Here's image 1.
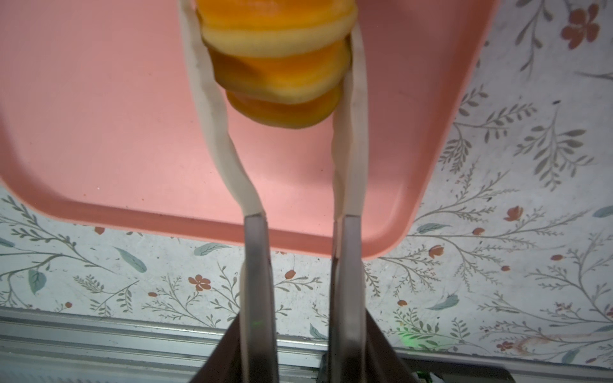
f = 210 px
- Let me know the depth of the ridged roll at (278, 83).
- 0.078 m.
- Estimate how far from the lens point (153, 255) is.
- 0.177 m.
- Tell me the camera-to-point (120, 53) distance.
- 0.116 m.
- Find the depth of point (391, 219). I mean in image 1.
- 0.152 m.
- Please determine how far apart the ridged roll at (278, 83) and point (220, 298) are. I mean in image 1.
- 0.187 m.
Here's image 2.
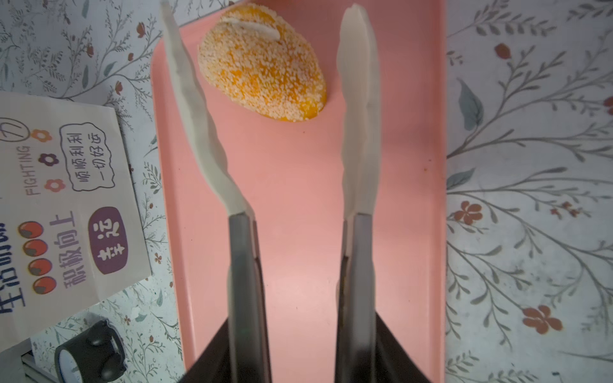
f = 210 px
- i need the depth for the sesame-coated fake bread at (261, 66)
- 0.137 m.
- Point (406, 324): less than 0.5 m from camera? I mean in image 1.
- Yes.
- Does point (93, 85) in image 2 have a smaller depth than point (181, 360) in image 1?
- No.
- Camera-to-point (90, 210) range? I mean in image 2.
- 0.236 m.
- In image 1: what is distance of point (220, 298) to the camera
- 0.195 m.
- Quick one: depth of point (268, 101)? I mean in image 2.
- 0.146 m.
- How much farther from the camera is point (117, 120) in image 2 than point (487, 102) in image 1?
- 0.146 m.
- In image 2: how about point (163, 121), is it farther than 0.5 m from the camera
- No.
